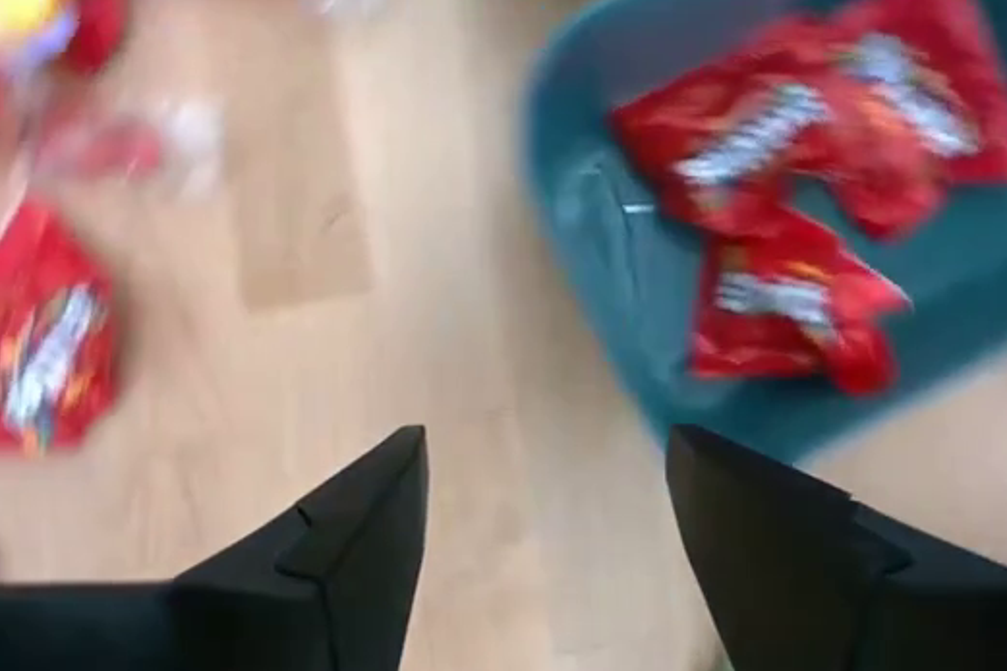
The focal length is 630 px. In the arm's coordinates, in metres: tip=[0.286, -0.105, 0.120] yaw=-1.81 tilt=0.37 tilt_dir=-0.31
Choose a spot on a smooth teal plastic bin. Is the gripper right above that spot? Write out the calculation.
Smooth teal plastic bin: at (996, 267)
Spot straight below the gripper: (502, 394)
Error right in the image: about 0.184 m
Error up in the image: about 0.048 m
Image right, in the arm's axes = (cos(yaw), sin(yaw)) = (cos(-1.81), sin(-1.81)) = (-0.237, -0.972)
Image up, in the arm's axes = (-sin(yaw), cos(yaw)) = (0.972, -0.237)
Move = error right * image right + error up * image up = 0.184 * (-0.237, -0.972) + 0.048 * (0.972, -0.237) = (0.003, -0.190) m
Goal = tip + move = (0.286, -0.105) + (0.003, -0.190) = (0.289, -0.295) m
Distance to move = sqrt(0.003^2 + (-0.190)^2) = 0.190 m
Lined up (within 0.02 m)? 0.190 >= 0.02, so no
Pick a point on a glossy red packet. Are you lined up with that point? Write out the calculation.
Glossy red packet: at (795, 300)
Spot straight below the gripper: (502, 394)
Error right in the image: about 0.095 m
Error up in the image: about 0.033 m
Image right, in the arm's axes = (cos(yaw), sin(yaw)) = (cos(-1.81), sin(-1.81)) = (-0.237, -0.972)
Image up, in the arm's axes = (-sin(yaw), cos(yaw)) = (0.972, -0.237)
Move = error right * image right + error up * image up = 0.095 * (-0.237, -0.972) + 0.033 * (0.972, -0.237) = (0.010, -0.100) m
Goal = tip + move = (0.286, -0.105) + (0.010, -0.100) = (0.296, -0.205) m
Distance to move = sqrt(0.010^2 + (-0.100)^2) = 0.100 m
Lined up (within 0.02 m)? 0.100 >= 0.02, so no
